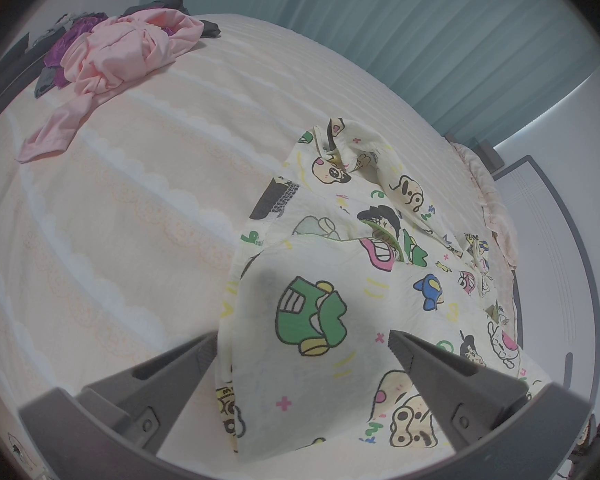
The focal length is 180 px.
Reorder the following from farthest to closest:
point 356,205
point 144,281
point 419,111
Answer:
1. point 419,111
2. point 356,205
3. point 144,281

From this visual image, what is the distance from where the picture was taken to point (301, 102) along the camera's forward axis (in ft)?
0.750

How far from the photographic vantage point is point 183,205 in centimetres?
10.9

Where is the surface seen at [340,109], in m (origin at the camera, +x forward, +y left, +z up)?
(0.270, -0.070, 0.230)

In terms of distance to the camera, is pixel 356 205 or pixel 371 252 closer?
pixel 371 252

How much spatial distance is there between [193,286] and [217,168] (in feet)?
0.307

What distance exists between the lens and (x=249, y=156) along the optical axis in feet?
0.490

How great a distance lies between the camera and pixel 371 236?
143 mm

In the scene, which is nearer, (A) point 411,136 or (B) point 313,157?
(B) point 313,157

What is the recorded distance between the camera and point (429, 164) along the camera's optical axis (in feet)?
1.210

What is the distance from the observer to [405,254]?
163mm

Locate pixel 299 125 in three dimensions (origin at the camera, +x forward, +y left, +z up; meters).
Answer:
(0.199, 0.001, 0.142)

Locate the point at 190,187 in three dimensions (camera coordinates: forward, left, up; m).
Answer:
(0.116, 0.080, 0.039)

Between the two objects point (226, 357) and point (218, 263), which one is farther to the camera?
point (218, 263)

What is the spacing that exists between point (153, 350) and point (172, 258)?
2.14 inches

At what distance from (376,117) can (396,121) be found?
0.134 meters

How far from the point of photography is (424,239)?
0.632 feet

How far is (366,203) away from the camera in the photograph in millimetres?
165

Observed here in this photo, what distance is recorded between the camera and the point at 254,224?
12.4 centimetres

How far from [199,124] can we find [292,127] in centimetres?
10.2

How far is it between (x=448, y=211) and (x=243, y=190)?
1.273ft

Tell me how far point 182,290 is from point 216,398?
0.213 ft

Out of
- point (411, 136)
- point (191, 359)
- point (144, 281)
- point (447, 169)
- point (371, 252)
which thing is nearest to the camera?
point (191, 359)
